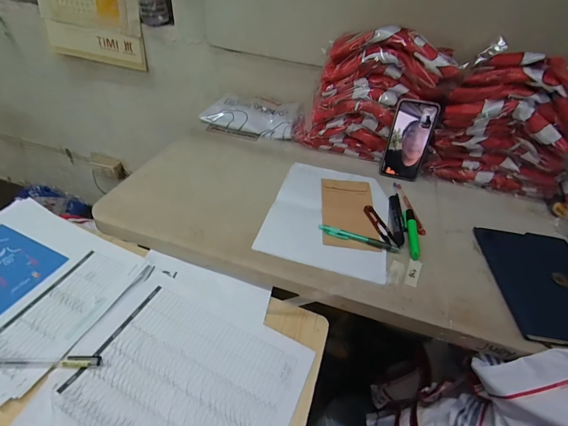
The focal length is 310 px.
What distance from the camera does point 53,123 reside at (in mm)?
1327

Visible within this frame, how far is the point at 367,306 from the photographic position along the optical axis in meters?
0.455

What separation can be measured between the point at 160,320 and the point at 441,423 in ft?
1.579

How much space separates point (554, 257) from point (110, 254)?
733mm

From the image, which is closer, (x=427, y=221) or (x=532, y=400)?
(x=532, y=400)

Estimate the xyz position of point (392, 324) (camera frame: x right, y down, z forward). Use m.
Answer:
(0.160, 0.164, 0.458)

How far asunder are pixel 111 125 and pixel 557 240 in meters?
1.407

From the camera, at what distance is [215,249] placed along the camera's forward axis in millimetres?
501

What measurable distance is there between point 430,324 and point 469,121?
1.398 feet

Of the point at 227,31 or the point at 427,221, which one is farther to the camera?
the point at 227,31

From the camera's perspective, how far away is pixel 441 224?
587 millimetres

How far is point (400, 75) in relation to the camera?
615 mm

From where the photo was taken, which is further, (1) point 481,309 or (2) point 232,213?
(2) point 232,213

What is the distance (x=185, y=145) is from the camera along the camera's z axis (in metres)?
0.761

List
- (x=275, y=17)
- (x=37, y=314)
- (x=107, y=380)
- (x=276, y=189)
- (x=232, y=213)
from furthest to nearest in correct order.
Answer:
(x=275, y=17)
(x=276, y=189)
(x=232, y=213)
(x=37, y=314)
(x=107, y=380)

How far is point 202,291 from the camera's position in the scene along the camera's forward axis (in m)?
0.483

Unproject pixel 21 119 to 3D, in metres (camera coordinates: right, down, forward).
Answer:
(-1.171, -0.418, 1.389)

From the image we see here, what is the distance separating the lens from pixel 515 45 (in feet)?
3.042

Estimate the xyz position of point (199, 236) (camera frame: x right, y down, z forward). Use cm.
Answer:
(-14.0, 4.0, 51.5)

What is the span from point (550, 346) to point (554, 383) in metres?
0.045

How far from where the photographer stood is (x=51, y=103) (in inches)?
49.20

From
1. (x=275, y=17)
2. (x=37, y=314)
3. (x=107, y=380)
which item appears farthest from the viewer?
(x=275, y=17)

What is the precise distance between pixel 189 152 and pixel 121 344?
0.454m
